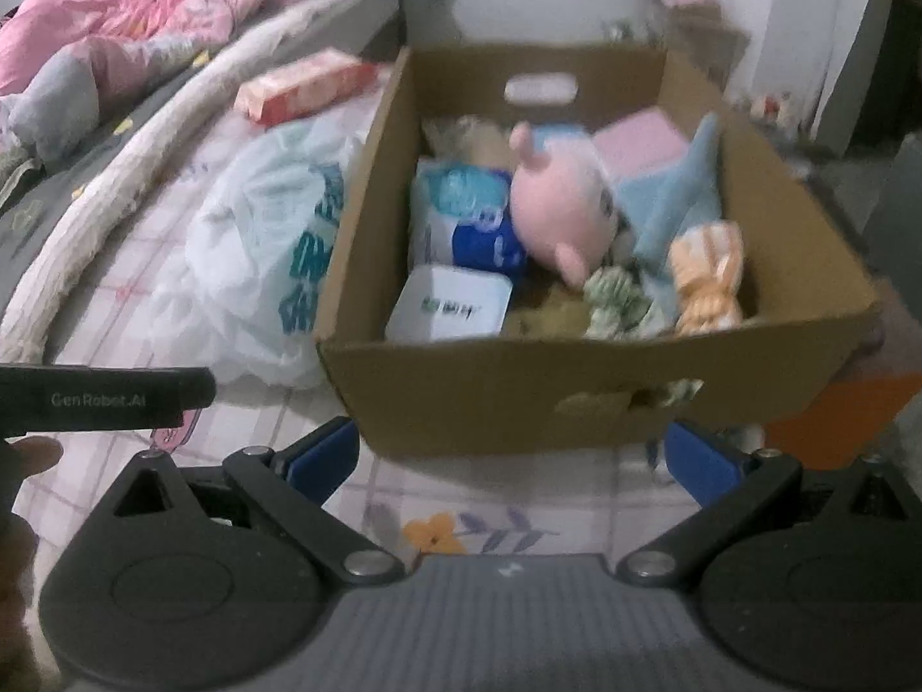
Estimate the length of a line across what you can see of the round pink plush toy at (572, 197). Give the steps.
True span ≈ 7.4 cm
Opposite edges: (512, 219), (608, 185)
Span in pixels = sqrt((608 - 512)^2 + (219 - 185)^2) = 102 px
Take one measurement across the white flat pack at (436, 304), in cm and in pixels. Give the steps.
True span ≈ 6.4 cm
Opposite edges: (396, 304), (507, 304)
Span in pixels = 507 - 396 = 111 px
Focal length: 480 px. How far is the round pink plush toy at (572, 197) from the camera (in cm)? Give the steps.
Depth = focal length * true span / span in pixels = 480 * 7.4 / 102 = 34.8 cm
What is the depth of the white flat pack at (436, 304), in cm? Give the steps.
Depth = focal length * true span / span in pixels = 480 * 6.4 / 111 = 27.7 cm
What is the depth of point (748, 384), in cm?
23.7
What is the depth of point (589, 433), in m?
0.264
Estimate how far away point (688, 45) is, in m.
1.471
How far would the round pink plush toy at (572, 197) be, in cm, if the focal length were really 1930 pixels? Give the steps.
Depth = focal length * true span / span in pixels = 1930 * 7.4 / 102 = 140.0 cm
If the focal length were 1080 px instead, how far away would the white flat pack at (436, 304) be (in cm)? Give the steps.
Depth = focal length * true span / span in pixels = 1080 * 6.4 / 111 = 62.3 cm
